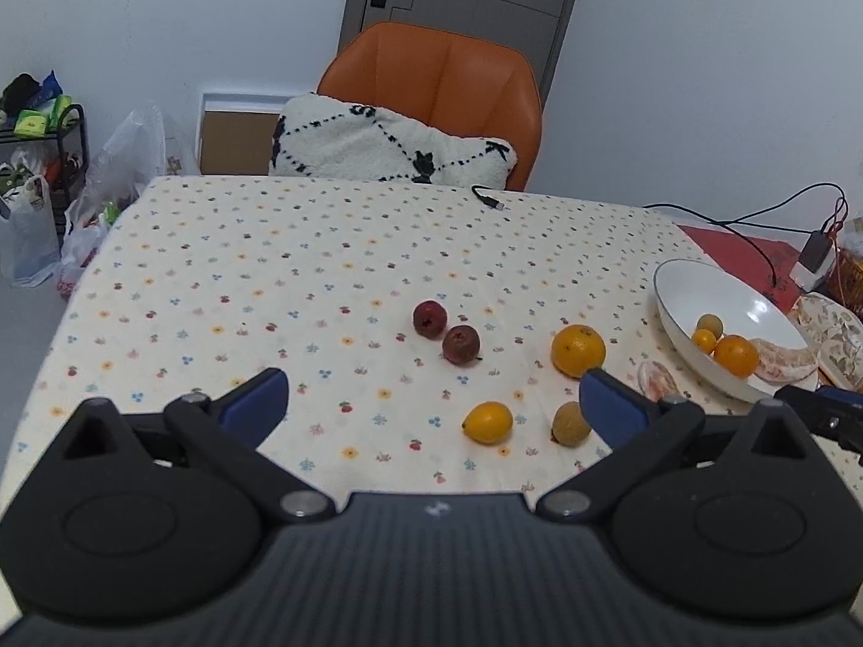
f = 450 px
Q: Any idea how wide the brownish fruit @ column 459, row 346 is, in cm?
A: 2.5 cm.
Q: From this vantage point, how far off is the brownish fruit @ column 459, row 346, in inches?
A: 11.7 in.
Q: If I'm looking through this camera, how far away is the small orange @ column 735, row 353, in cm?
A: 32.0 cm.
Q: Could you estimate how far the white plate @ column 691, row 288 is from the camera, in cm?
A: 43.2 cm.
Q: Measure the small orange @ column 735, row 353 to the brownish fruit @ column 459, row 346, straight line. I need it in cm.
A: 24.4 cm.
